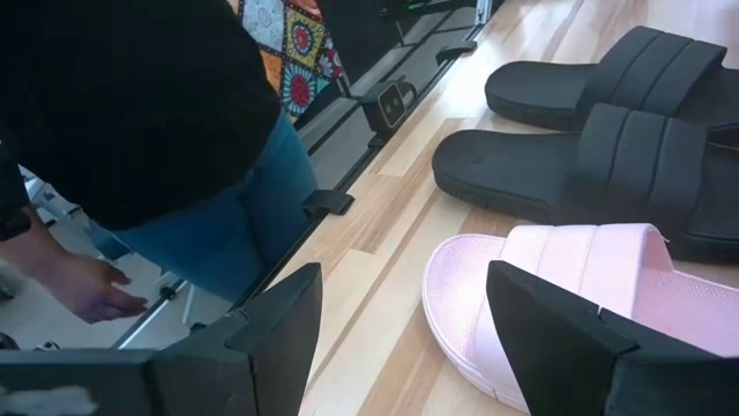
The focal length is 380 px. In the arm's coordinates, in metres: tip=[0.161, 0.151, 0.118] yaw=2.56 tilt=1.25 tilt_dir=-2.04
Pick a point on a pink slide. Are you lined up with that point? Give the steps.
Pink slide: pixel (577, 260)
Where the gripper would land if it went straight down: below the picture
Offset right in the picture ≈ 0.074 m
Offset up in the picture ≈ 0.059 m
Picture right, in the arm's axes = (cos(yaw), sin(yaw)) = (cos(2.56), sin(2.56)) = (-0.836, 0.549)
Picture up, in the arm's axes = (-sin(yaw), cos(yaw)) = (-0.549, -0.836)
Move = offset right × picture right + offset up × picture up = 0.074 × (-0.836, 0.549) + 0.059 × (-0.549, -0.836) = (-0.094, -0.009) m
New position = tip + move = (0.161, 0.151) + (-0.094, -0.009) = (0.067, 0.142) m
Length of the move = √((-0.094)² + (-0.009)²) = 0.094 m
Lined up (within 0.02 m)? 0.094 ≥ 0.02, so no
